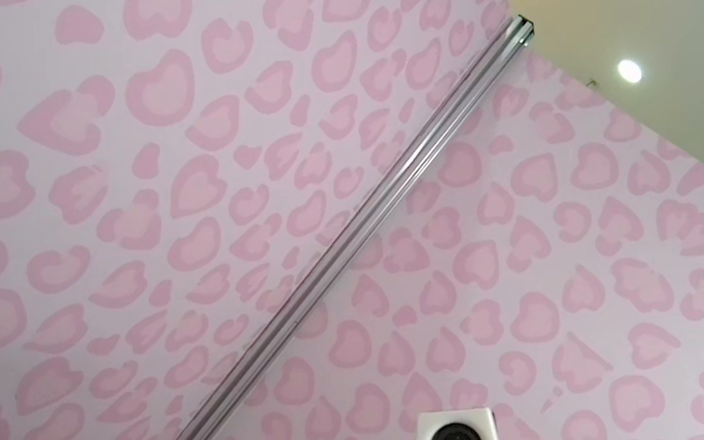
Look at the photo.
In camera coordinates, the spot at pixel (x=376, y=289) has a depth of 912 mm.
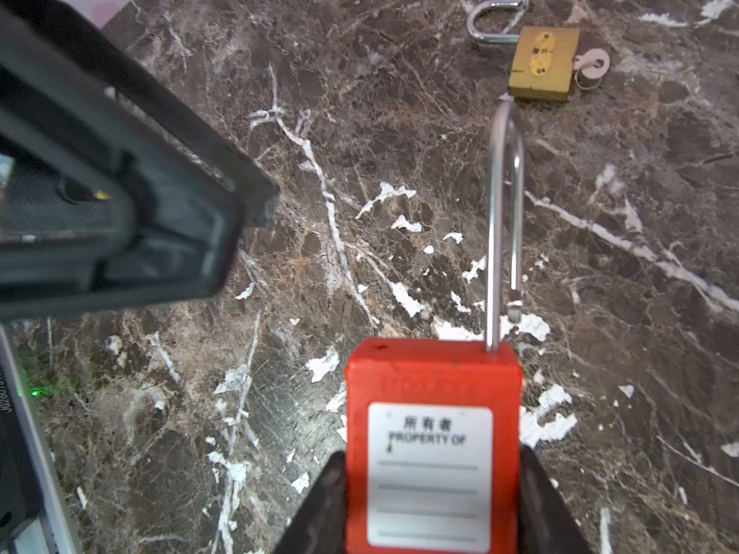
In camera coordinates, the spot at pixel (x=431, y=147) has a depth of 263 mm.
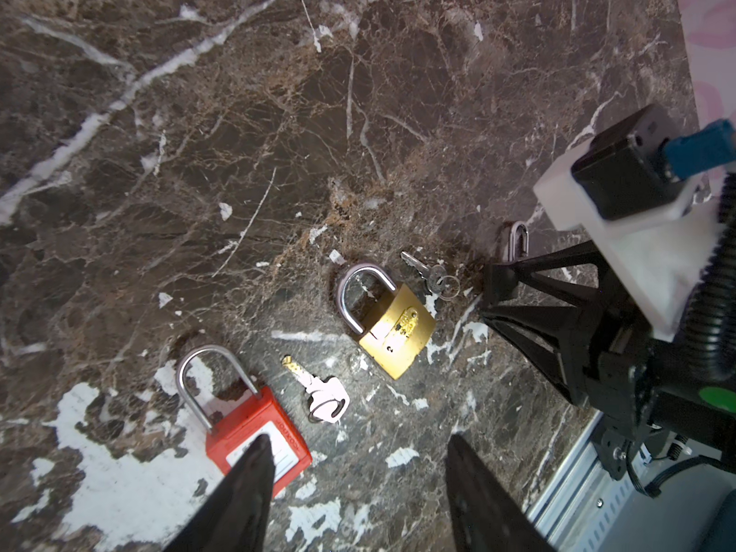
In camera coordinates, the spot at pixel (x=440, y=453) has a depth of 245 mm.
